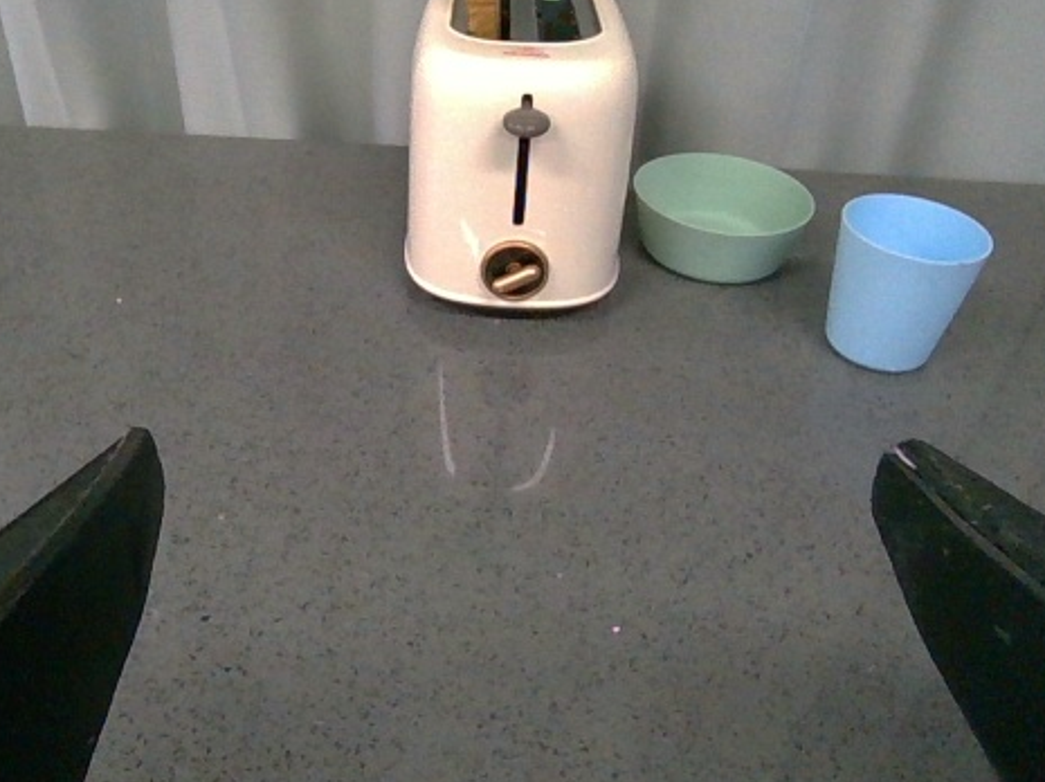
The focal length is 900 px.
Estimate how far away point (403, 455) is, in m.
0.453
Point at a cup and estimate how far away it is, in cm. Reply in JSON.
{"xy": [897, 311], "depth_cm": 49.1}
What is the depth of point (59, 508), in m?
0.084
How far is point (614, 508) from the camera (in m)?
0.424
